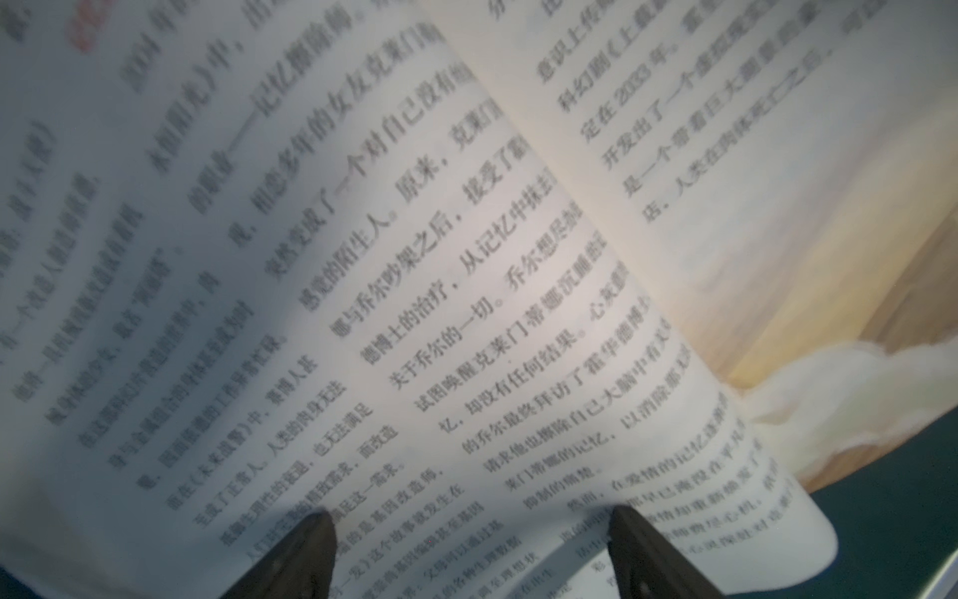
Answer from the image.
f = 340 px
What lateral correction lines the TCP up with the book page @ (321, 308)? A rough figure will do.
Left by 3 centimeters
